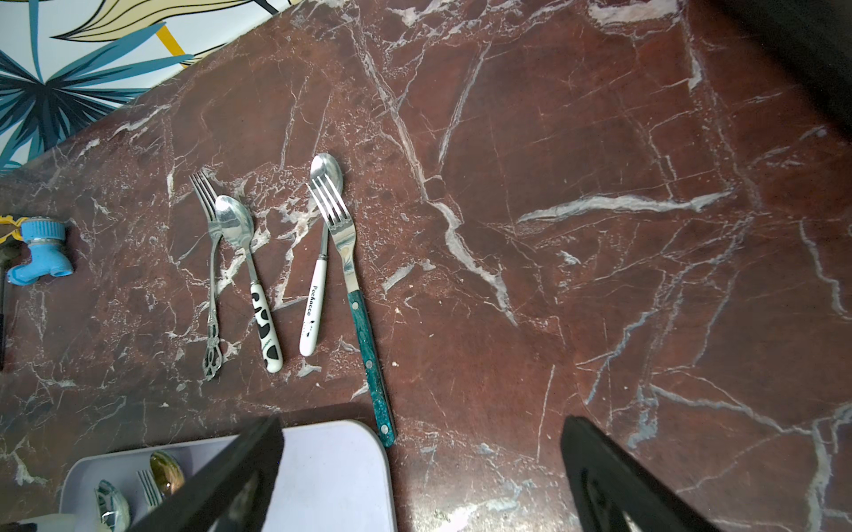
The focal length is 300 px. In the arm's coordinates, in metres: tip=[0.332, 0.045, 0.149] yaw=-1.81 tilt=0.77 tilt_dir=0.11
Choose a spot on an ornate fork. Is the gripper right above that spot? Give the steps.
Ornate fork: at (211, 364)
Going straight down, the gripper lands at: (478, 382)
Error right in the picture ≈ -0.265 m
Error up in the picture ≈ 0.004 m
Picture right, in the arm's axes = (cos(yaw), sin(yaw)) = (cos(-1.81), sin(-1.81)) = (-0.237, -0.972)
Picture up, in the arm's axes = (-sin(yaw), cos(yaw)) = (0.972, -0.237)
Move = error right × picture right + error up × picture up = -0.265 × (-0.237, -0.972) + 0.004 × (0.972, -0.237) = (0.067, 0.257) m
Target = tip + move = (0.332, 0.045) + (0.067, 0.257) = (0.399, 0.302) m
Length of the move = √(0.067² + 0.257²) = 0.266 m
Lined up (within 0.02 m)? 0.266 ≥ 0.02, so no
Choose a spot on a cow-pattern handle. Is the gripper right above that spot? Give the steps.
Cow-pattern handle: at (270, 348)
Going straight down, the gripper lands at: (478, 382)
Error right in the picture ≈ -0.182 m
Error up in the picture ≈ 0.020 m
Picture right, in the arm's axes = (cos(yaw), sin(yaw)) = (cos(-1.81), sin(-1.81)) = (-0.237, -0.972)
Picture up, in the arm's axes = (-sin(yaw), cos(yaw)) = (0.972, -0.237)
Move = error right × picture right + error up × picture up = -0.182 × (-0.237, -0.972) + 0.020 × (0.972, -0.237) = (0.063, 0.172) m
Target = tip + move = (0.332, 0.045) + (0.063, 0.172) = (0.395, 0.217) m
Length of the move = √(0.063² + 0.172²) = 0.183 m
Lined up (within 0.02 m)? 0.183 ≥ 0.02, so no
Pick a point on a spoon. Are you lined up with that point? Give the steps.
Spoon: at (232, 213)
Going straight down, the gripper lands at: (478, 382)
Error right in the picture ≈ -0.239 m
Error up in the picture ≈ 0.144 m
Picture right, in the arm's axes = (cos(yaw), sin(yaw)) = (cos(-1.81), sin(-1.81)) = (-0.237, -0.972)
Picture up, in the arm's axes = (-sin(yaw), cos(yaw)) = (0.972, -0.237)
Move = error right × picture right + error up × picture up = -0.239 × (-0.237, -0.972) + 0.144 × (0.972, -0.237) = (0.197, 0.198) m
Target = tip + move = (0.332, 0.045) + (0.197, 0.198) = (0.529, 0.243) m
Length of the move = √(0.197² + 0.198²) = 0.279 m
Lined up (within 0.02 m)? 0.279 ≥ 0.02, so no
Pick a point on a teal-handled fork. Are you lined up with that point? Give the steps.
Teal-handled fork: at (324, 191)
Going straight down, the gripper lands at: (478, 382)
Error right in the picture ≈ -0.134 m
Error up in the picture ≈ 0.154 m
Picture right, in the arm's axes = (cos(yaw), sin(yaw)) = (cos(-1.81), sin(-1.81)) = (-0.237, -0.972)
Picture up, in the arm's axes = (-sin(yaw), cos(yaw)) = (0.972, -0.237)
Move = error right × picture right + error up × picture up = -0.134 × (-0.237, -0.972) + 0.154 × (0.972, -0.237) = (0.181, 0.094) m
Target = tip + move = (0.332, 0.045) + (0.181, 0.094) = (0.513, 0.139) m
Length of the move = √(0.181² + 0.094²) = 0.204 m
Lined up (within 0.02 m)? 0.204 ≥ 0.02, so no
